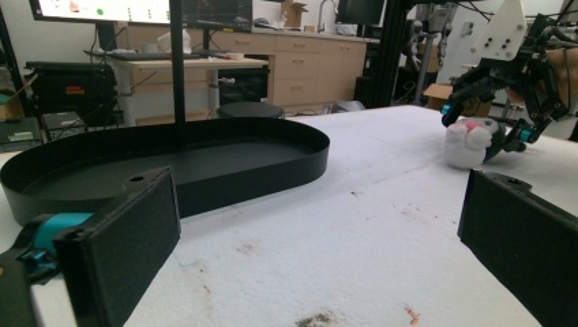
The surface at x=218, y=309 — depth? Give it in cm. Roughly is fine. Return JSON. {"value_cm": 16}
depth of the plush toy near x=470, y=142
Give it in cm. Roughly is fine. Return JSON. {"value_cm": 34}
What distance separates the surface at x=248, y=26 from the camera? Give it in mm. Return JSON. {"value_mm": 1948}
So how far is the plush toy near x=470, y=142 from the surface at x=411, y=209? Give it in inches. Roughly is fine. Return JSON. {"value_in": 6}
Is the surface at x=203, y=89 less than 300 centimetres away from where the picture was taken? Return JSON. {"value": true}
